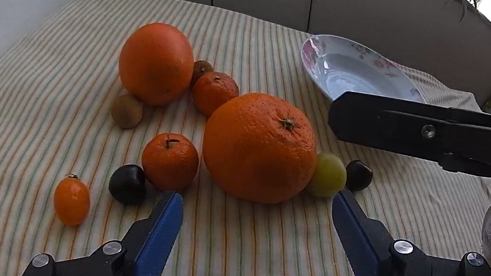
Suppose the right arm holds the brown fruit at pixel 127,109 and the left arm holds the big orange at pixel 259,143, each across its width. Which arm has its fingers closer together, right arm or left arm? right arm
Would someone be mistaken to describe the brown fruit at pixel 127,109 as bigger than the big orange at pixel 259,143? yes
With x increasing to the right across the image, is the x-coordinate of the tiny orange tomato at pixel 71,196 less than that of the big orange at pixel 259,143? yes
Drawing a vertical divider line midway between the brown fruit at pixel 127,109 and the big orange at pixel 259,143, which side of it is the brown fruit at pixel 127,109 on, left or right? left
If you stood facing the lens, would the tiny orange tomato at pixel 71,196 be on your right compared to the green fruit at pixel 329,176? yes
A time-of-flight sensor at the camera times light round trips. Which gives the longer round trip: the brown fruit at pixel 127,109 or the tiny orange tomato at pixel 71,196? the brown fruit
